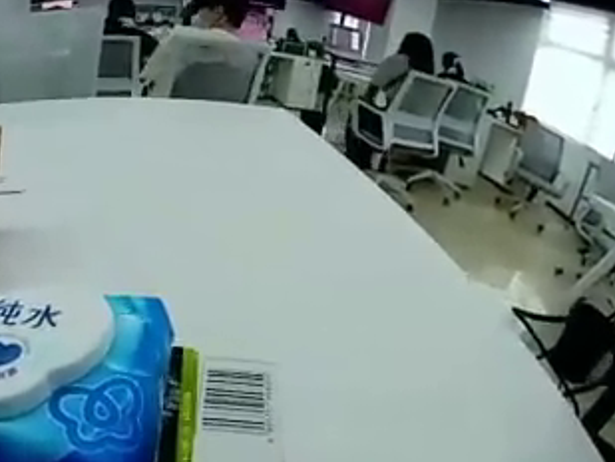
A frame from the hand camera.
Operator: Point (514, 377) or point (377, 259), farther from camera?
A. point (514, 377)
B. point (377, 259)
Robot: B
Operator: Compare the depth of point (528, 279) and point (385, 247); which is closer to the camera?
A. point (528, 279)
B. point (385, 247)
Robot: B
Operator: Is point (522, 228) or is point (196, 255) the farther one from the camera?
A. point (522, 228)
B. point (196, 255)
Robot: A
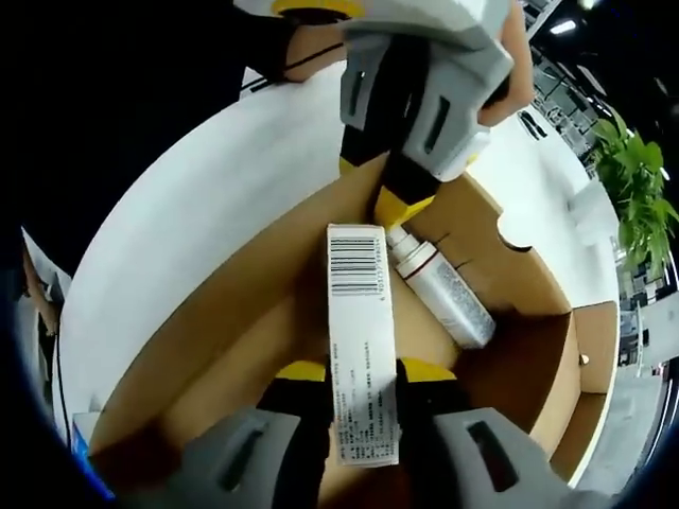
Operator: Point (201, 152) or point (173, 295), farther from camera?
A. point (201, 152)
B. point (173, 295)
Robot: A
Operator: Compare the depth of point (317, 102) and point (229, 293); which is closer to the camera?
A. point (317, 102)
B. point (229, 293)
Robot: B
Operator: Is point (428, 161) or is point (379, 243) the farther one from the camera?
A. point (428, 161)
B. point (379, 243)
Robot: B
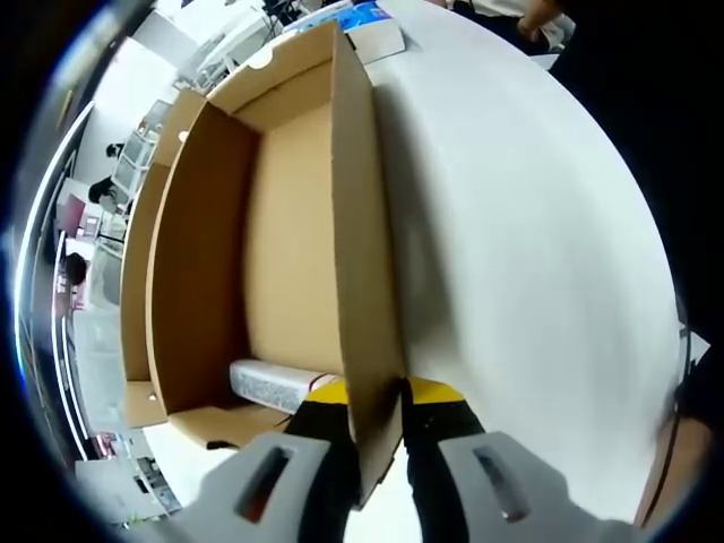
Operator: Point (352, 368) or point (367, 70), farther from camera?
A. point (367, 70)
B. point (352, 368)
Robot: A
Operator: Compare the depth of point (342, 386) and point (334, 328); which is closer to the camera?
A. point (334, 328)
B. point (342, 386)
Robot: B
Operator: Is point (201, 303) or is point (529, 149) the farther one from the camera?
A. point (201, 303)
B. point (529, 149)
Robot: A
